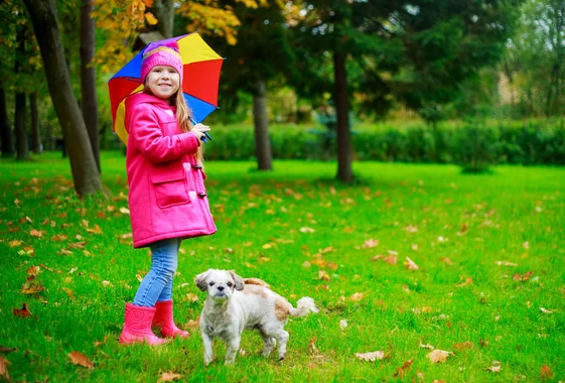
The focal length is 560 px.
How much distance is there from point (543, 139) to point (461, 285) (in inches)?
741

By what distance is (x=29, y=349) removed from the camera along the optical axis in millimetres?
3584

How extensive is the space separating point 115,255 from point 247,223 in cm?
293

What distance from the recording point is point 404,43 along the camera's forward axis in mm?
13268

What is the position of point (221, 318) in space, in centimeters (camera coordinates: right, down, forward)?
(-39, 81, 361)

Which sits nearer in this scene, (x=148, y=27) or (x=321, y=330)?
(x=321, y=330)

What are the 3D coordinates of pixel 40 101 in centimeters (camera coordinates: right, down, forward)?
(-1302, -485, 3055)

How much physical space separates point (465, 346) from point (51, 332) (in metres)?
3.00

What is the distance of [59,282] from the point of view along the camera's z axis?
5.18 metres

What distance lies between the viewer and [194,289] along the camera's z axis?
5435mm

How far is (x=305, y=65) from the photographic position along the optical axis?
1337 cm

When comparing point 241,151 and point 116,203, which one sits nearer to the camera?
point 116,203

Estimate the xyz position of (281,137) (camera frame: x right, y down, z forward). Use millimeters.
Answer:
(-50, -2676, 28033)

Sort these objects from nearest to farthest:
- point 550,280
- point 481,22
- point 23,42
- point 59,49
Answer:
1. point 550,280
2. point 59,49
3. point 481,22
4. point 23,42

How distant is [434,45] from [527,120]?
43.8 ft

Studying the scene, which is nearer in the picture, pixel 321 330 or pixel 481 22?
pixel 321 330

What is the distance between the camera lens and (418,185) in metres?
14.8

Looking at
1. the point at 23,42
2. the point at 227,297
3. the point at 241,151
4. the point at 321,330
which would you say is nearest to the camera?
the point at 227,297

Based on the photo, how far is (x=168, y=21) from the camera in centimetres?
1014

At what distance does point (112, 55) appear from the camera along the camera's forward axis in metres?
10.2

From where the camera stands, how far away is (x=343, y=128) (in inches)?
577

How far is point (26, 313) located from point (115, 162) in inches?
754

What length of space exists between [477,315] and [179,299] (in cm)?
268
